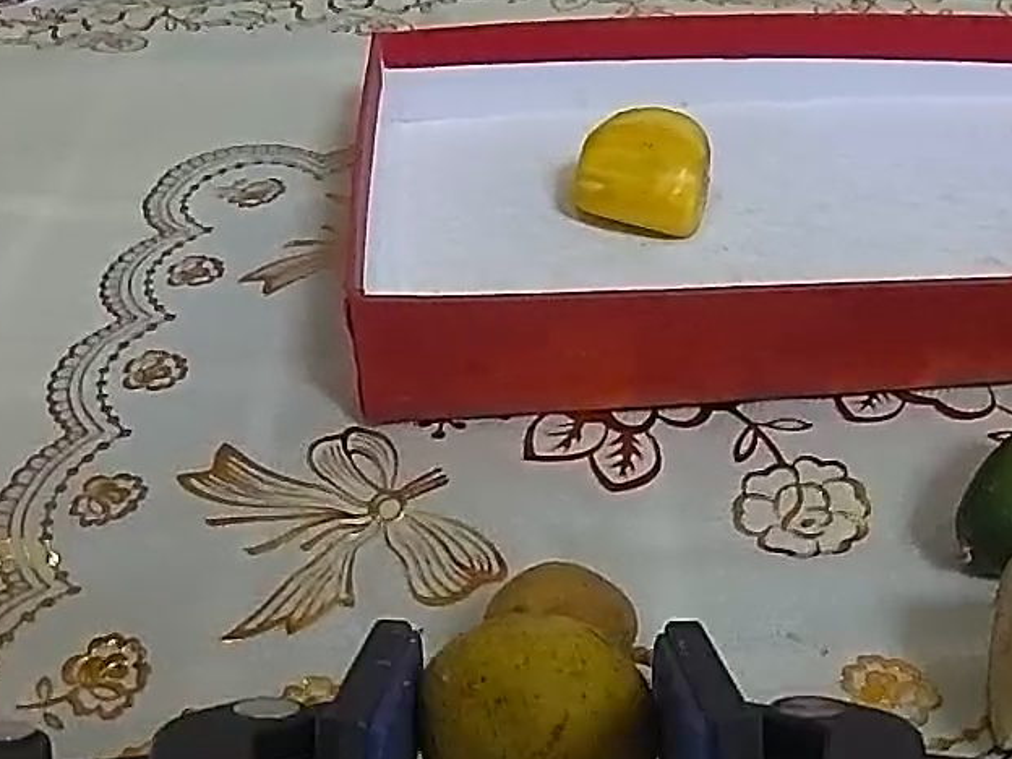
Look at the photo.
If the robot picked up the small yellow-brown round fruit at (x=532, y=712), it would carry it to the red tray at (x=912, y=208) by moving it to the right in the frame.
In image terms, the vertical direction the small yellow-brown round fruit at (x=532, y=712) must move to reach the yellow chunk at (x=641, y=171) is up.
For the yellow chunk to get to the red tray at (x=912, y=208), it must be dragged across the image to the right.
Relative to the small yellow-brown round fruit at (x=532, y=712), the red tray at (x=912, y=208) in camera depth is farther.
Relative to the yellow chunk, the small yellow-brown round fruit at (x=532, y=712) in camera depth is closer.
the on-screen vertical direction for getting the red tray at (x=912, y=208) to the small yellow-brown round fruit at (x=532, y=712) is down
